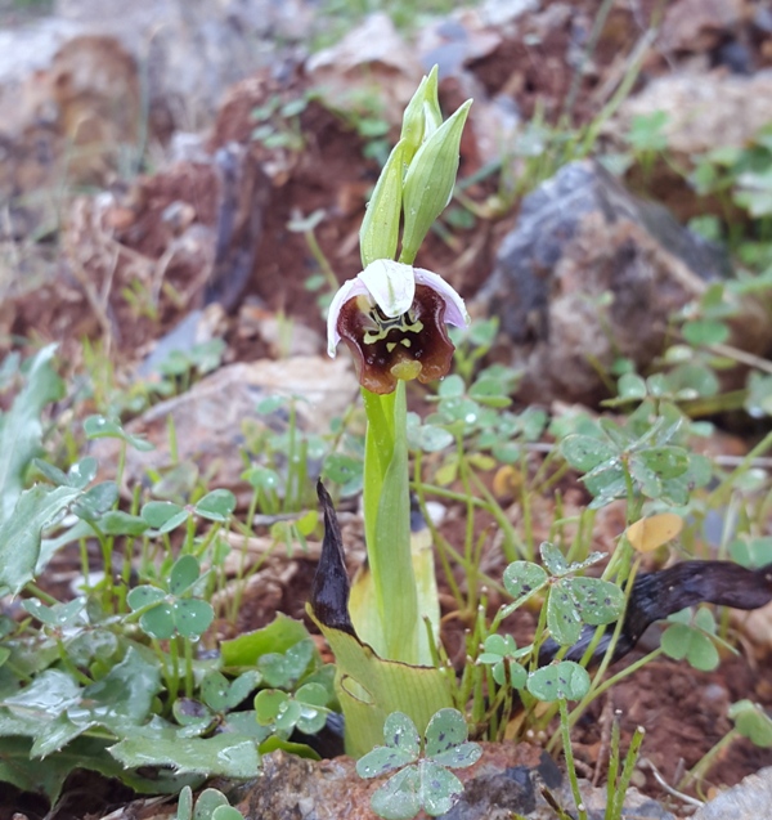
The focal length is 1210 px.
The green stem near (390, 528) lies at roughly 21.3 cm from the camera.
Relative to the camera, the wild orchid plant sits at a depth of 20.3 cm.
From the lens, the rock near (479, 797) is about 20.2 cm away.
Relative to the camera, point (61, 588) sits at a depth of 28.1 cm.
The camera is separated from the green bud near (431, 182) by 20.7 cm.
